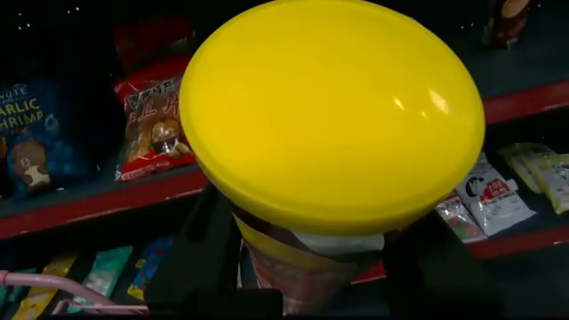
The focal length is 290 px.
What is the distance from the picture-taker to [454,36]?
2.144 feet

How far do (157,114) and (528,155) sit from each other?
966 millimetres

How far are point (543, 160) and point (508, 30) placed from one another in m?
0.43

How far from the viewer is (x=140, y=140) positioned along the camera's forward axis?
539 millimetres

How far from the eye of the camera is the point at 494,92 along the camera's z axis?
1.450ft

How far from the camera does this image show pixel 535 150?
0.82m

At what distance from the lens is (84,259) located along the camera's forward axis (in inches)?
40.58

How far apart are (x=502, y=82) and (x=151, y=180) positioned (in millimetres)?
615

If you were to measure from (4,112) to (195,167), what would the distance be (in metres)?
0.45

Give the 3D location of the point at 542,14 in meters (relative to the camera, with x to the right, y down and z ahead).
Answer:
(0.558, -0.322, 0.624)

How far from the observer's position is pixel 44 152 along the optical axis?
57.8 centimetres

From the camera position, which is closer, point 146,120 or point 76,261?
point 146,120

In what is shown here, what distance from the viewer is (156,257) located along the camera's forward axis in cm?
86.7

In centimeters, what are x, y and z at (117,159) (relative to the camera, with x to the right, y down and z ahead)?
(-36.3, -0.8, 62.2)

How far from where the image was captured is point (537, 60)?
1.602 ft

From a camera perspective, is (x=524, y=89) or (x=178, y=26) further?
(x=178, y=26)

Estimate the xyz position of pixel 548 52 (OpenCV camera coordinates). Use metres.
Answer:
(0.459, -0.192, 0.500)

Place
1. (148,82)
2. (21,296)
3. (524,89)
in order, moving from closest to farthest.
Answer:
(524,89) → (148,82) → (21,296)

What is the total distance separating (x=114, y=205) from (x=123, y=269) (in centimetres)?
50.9

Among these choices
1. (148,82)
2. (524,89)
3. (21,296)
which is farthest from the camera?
(21,296)

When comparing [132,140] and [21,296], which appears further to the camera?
[21,296]

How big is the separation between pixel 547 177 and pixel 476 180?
17.3 cm

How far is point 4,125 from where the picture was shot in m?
0.59
